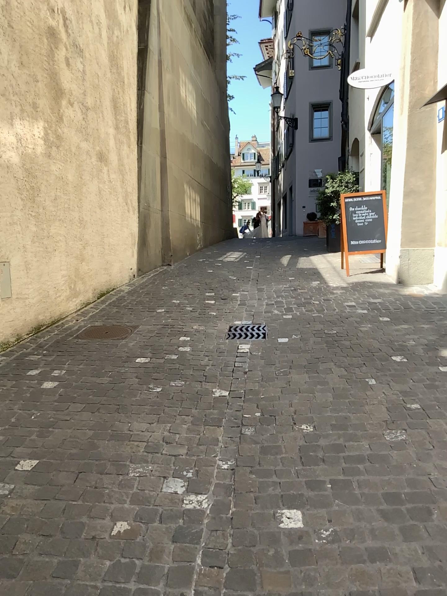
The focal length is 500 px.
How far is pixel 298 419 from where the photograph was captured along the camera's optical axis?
112 inches

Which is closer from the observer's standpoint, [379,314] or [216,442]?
[216,442]

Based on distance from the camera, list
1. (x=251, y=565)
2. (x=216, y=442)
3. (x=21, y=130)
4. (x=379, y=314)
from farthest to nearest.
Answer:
(x=379, y=314)
(x=21, y=130)
(x=216, y=442)
(x=251, y=565)

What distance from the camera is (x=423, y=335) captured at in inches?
165

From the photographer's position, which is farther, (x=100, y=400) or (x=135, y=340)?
(x=135, y=340)

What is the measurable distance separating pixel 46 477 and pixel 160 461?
529mm

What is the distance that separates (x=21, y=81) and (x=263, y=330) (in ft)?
10.2

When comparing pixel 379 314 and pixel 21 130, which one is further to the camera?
pixel 379 314

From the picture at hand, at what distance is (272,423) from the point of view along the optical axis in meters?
2.81

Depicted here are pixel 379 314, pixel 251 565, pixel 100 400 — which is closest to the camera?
pixel 251 565

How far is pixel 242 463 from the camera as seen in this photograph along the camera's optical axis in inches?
95.4

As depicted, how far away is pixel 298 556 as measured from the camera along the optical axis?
5.92ft

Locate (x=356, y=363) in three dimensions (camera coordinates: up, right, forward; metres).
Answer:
(-0.49, 0.97, 3.66)

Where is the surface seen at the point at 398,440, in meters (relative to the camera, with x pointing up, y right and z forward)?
(-0.73, 0.89, 2.54)

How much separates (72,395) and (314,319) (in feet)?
8.45

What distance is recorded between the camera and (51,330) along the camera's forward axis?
15.4ft

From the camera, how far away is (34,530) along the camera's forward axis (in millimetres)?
1952

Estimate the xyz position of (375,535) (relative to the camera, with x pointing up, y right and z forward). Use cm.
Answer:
(-91, 57, 188)

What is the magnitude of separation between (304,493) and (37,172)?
3.74 metres

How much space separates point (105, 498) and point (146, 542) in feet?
1.13

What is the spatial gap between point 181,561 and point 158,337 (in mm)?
2773

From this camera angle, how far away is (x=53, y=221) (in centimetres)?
485

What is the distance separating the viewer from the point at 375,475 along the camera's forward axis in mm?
2260
